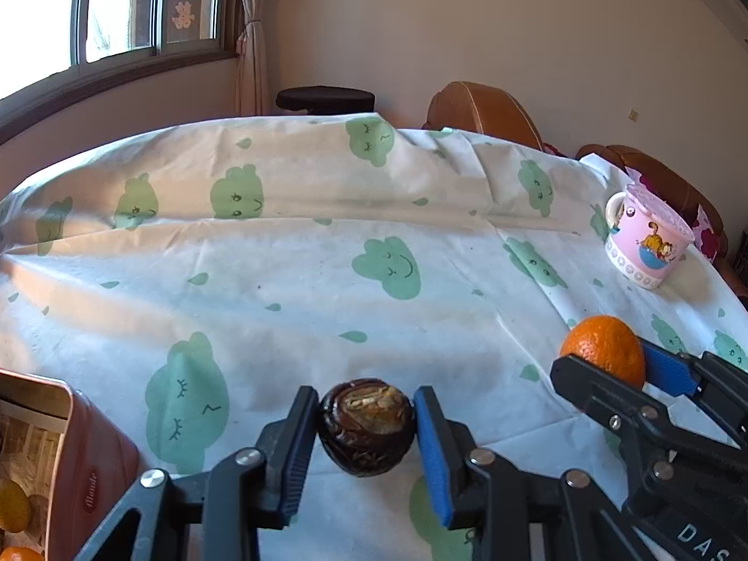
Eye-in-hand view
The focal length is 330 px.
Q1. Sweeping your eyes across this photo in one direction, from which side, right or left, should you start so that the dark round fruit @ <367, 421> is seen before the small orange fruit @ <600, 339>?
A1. left

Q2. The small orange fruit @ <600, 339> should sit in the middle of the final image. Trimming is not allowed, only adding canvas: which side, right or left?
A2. right

